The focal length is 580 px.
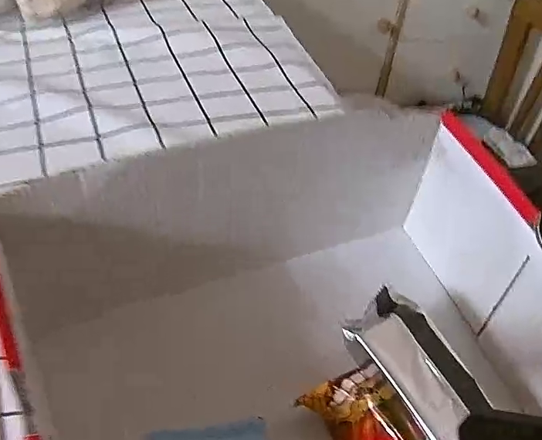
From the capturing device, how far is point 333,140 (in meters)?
0.326

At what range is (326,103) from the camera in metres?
0.526

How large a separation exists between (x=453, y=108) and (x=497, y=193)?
0.771m

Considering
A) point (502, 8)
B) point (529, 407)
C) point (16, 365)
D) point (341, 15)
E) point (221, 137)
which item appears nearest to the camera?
point (16, 365)

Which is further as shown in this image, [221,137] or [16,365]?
[221,137]

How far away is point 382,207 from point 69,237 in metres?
0.209

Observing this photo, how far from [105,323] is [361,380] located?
152 millimetres

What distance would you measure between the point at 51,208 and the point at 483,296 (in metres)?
0.260

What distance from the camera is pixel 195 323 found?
337 mm

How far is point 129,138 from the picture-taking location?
17.88 inches

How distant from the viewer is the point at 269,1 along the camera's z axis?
77.4cm

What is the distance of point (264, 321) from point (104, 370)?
0.100m

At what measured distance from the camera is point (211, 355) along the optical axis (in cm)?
32.4

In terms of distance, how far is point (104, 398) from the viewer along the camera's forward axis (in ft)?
0.966

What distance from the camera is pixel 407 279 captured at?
0.386 meters

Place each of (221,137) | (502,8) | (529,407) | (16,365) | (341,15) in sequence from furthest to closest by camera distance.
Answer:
1. (502,8)
2. (341,15)
3. (529,407)
4. (221,137)
5. (16,365)

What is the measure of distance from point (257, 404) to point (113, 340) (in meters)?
0.091

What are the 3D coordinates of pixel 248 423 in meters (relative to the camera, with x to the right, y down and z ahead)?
(-0.011, 0.109, 0.298)

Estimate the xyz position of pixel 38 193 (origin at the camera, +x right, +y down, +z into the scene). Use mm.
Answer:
(-108, -15, 256)

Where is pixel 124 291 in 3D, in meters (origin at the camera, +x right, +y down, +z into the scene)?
(-0.085, 0.041, 0.327)

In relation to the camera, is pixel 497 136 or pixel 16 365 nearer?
pixel 16 365

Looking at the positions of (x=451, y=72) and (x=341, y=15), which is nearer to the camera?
(x=341, y=15)

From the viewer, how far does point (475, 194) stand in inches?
13.20
